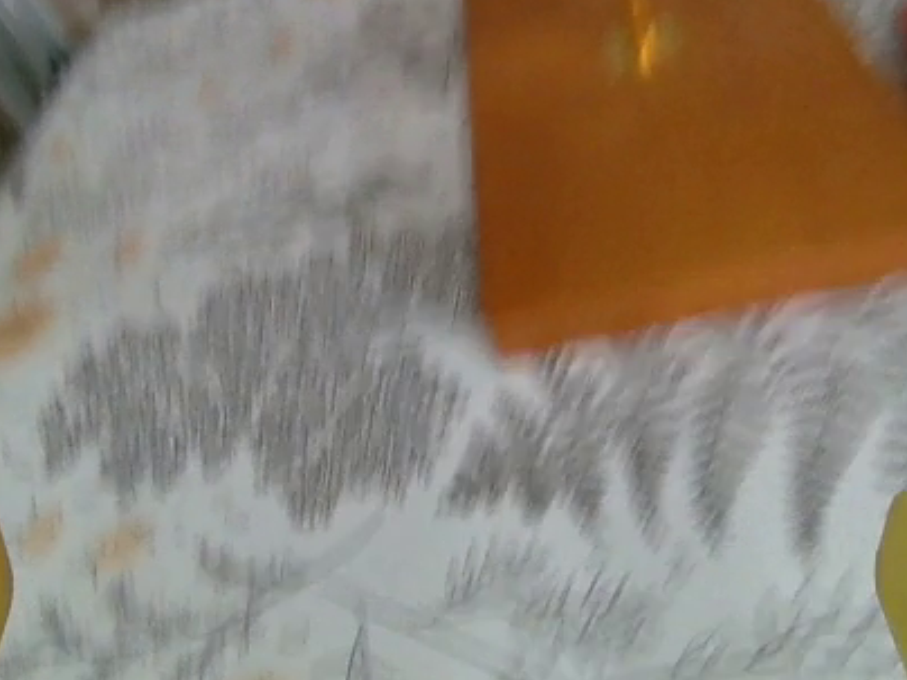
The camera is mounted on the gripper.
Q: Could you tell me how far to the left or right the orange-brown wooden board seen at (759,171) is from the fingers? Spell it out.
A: Right: nine centimetres.
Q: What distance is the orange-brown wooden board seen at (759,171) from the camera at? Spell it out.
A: Twenty-three centimetres.
